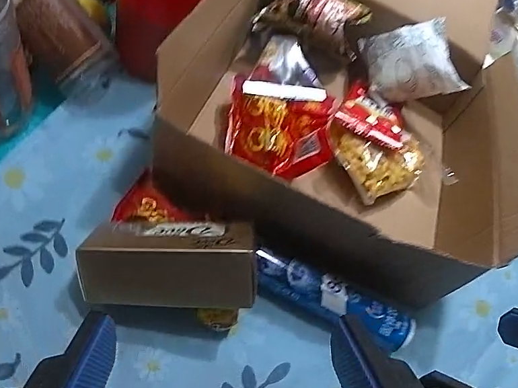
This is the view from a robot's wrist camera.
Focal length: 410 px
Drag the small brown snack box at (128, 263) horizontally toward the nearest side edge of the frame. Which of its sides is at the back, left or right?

Right.

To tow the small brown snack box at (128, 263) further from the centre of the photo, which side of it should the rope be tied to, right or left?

Left.

